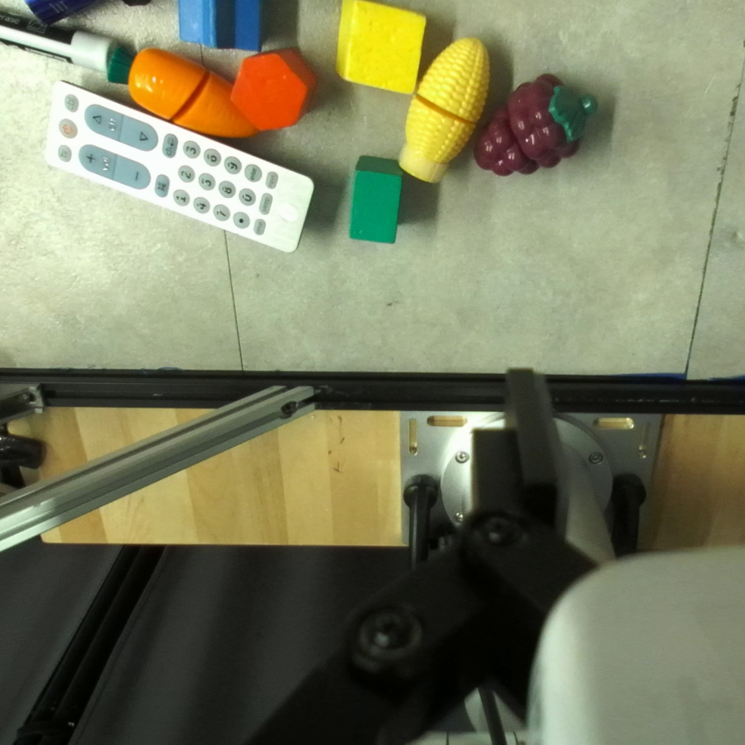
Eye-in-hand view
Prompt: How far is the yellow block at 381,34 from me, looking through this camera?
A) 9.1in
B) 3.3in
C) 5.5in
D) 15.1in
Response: D)

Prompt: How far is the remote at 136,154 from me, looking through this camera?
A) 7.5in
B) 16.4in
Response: B)

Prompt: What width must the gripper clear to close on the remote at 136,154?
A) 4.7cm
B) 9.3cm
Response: A)

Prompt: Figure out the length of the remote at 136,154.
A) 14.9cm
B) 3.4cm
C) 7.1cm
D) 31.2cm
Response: A)

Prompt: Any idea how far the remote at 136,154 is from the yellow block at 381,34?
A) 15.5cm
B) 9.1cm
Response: A)

